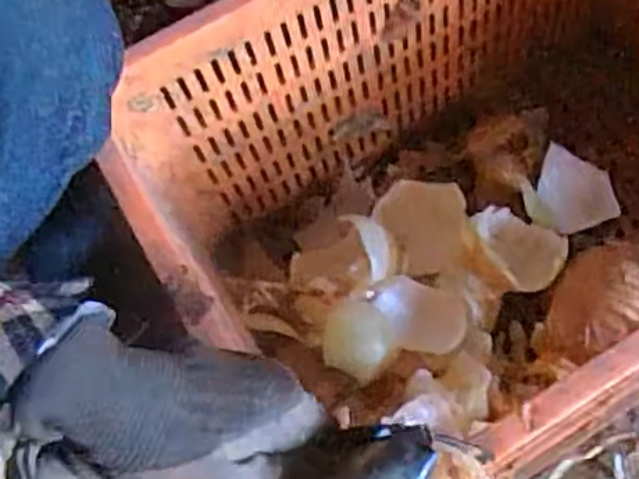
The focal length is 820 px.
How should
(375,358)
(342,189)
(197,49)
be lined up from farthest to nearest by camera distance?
(342,189) → (375,358) → (197,49)

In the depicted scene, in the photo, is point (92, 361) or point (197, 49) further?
point (197, 49)

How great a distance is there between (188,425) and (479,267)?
41.1 centimetres

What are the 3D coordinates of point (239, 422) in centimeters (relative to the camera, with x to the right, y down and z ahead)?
(-3.1, 7.2, 32.6)

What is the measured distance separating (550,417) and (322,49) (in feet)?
1.082

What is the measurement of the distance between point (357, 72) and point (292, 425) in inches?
15.30

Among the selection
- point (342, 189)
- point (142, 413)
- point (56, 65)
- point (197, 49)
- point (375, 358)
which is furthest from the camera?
point (342, 189)

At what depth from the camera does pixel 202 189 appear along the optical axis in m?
0.685

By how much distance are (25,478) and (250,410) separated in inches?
16.91

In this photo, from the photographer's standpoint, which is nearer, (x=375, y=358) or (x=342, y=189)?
(x=375, y=358)

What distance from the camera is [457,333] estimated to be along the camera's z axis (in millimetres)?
650

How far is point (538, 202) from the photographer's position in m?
0.680

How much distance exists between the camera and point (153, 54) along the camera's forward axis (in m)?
0.538

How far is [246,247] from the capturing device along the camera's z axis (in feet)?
2.507

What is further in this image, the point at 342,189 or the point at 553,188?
the point at 342,189

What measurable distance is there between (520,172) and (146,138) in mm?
320

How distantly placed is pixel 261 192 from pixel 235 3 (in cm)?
23.8

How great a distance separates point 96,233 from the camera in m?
0.558

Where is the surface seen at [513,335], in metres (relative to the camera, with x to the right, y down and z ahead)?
(0.168, 0.083, 0.705)

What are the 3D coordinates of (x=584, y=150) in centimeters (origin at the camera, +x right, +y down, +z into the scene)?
(25.2, -8.5, 76.8)

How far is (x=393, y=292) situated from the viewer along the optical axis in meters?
0.668

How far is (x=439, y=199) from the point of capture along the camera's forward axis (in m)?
0.687

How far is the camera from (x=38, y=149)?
47.6 centimetres
